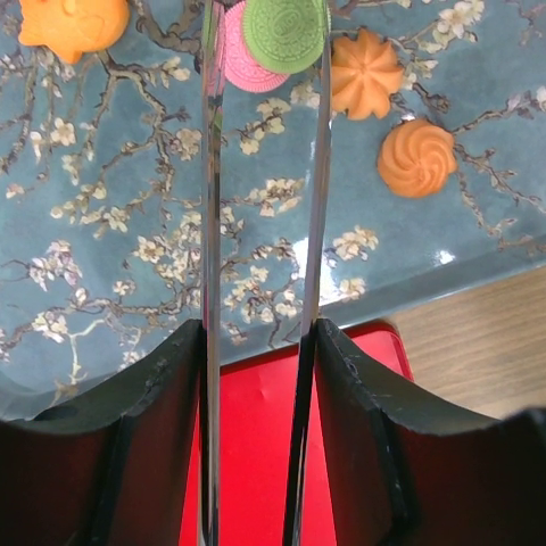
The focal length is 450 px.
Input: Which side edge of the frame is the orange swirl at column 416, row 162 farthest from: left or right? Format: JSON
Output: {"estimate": "left"}
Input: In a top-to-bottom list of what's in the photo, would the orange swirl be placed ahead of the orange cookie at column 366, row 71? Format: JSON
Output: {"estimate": "no"}
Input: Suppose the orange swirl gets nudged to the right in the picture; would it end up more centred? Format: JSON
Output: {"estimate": "no"}
